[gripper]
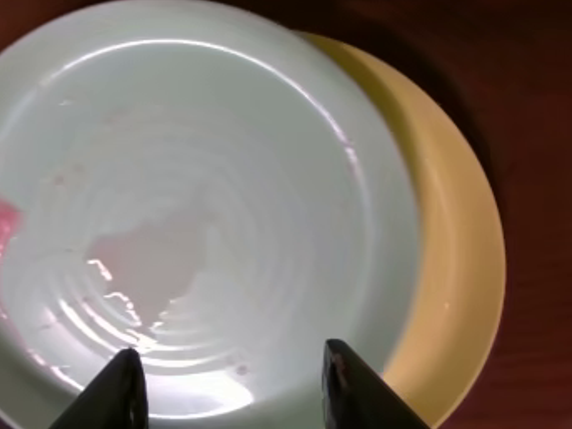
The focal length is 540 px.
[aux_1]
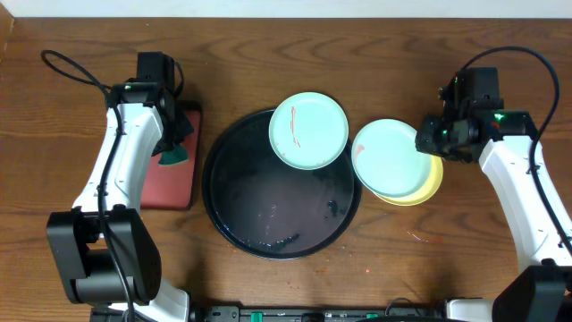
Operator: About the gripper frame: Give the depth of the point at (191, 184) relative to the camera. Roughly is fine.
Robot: About 8 inches.
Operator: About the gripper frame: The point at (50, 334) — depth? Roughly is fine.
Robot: It's 8 inches away.
